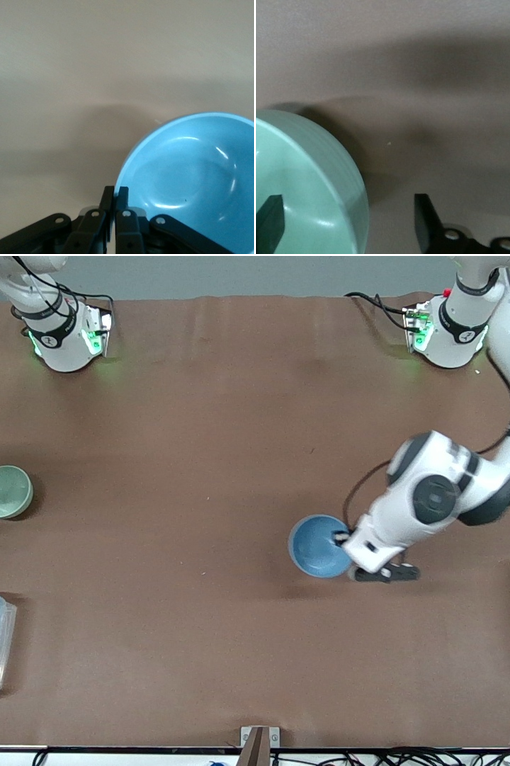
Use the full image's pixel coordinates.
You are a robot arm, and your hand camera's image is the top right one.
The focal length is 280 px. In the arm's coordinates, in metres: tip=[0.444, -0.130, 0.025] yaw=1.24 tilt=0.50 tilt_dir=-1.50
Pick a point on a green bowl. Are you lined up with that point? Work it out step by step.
Green bowl: pixel (272, 187)
Going straight down, the gripper lands at: (371, 177)
Error right in the picture: about -0.085 m
Error up in the picture: about -0.028 m
Picture right, in the arm's axes = (cos(yaw), sin(yaw)) = (cos(1.24), sin(1.24)) = (0.325, 0.946)
Picture up, in the arm's axes = (-sin(yaw), cos(yaw)) = (-0.946, 0.325)
Move = error right * picture right + error up * picture up = -0.085 * (0.325, 0.946) + (-0.028) * (-0.946, 0.325) = (-0.001, -0.090) m
Target = tip + move = (0.444, -0.130) + (-0.001, -0.090) = (0.443, -0.220) m
Length of the move = sqrt((-0.001)^2 + (-0.090)^2) = 0.090 m
Lined up (within 0.02 m)? 0.090 >= 0.02, so no
